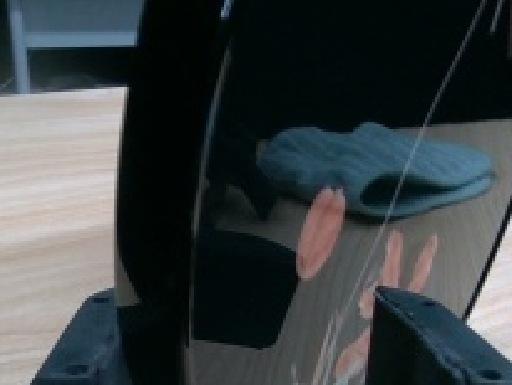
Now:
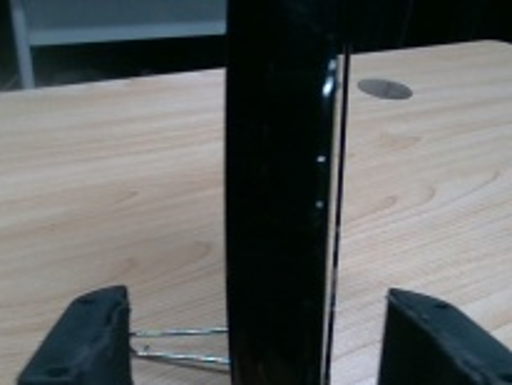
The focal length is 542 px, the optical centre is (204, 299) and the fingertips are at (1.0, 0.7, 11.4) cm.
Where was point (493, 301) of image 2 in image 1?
out of view
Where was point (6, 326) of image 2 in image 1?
[36, 356]
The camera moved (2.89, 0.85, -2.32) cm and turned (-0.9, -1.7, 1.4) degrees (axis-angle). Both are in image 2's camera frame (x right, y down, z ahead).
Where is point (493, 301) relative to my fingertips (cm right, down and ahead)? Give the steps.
Same point in image 1: out of view, so can't triangulate
Depth: about 27.2 cm
Right of the camera = (x - centre x) * depth / focal length = (493 - 204) * 27.2 / 542 = 14.5 cm
Down from the camera = (y - centre y) * depth / focal length = (301 - 299) * 27.2 / 542 = 0.1 cm
From the fingertips = (right, down, depth) - fingertips = (14.5, 0.1, 27.2) - (1.0, 0.7, 11.4) = (13.5, -0.6, 15.8) cm
If I closed now, would that point be between the fingertips? no
